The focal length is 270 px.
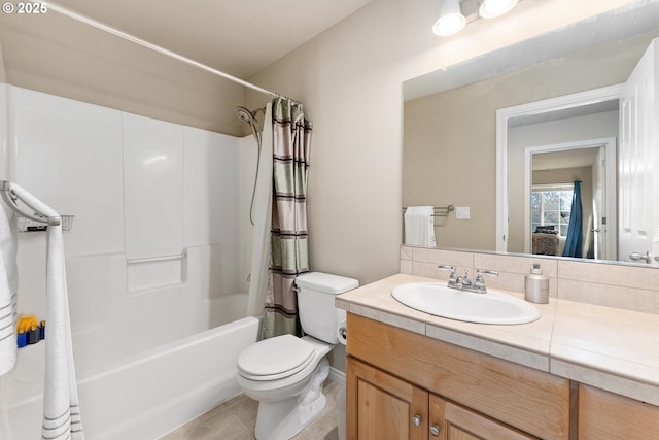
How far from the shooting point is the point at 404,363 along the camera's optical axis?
0.95 m

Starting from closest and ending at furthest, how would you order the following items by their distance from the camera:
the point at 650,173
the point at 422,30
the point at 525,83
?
the point at 650,173, the point at 525,83, the point at 422,30

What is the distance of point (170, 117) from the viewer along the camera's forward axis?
2369 millimetres

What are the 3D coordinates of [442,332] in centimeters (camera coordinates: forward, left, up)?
(85, -35, -35)

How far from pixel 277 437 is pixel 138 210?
70.7 inches

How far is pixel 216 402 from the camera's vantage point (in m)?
1.69

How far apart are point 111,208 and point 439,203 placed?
85.9 inches

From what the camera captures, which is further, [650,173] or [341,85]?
[341,85]

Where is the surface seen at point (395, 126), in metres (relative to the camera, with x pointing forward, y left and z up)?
(1.60, -0.39, 0.55)

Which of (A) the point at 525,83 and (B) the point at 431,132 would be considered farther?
(B) the point at 431,132

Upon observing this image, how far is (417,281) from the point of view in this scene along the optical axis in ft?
4.57

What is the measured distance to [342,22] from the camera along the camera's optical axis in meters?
1.87

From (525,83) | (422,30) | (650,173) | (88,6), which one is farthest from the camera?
(88,6)

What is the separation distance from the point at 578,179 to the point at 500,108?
46 centimetres

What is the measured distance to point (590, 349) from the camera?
0.70 metres

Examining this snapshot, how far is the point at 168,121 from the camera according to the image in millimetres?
2355

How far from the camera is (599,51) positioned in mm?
1062

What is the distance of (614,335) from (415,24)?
1629 mm

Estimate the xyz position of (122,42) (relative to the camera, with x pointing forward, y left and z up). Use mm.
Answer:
(2094, 1593, 1360)

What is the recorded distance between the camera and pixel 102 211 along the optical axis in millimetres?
1888

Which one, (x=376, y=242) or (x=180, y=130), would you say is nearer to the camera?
(x=376, y=242)

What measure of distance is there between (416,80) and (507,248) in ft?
3.29

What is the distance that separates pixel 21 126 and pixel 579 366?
276 cm
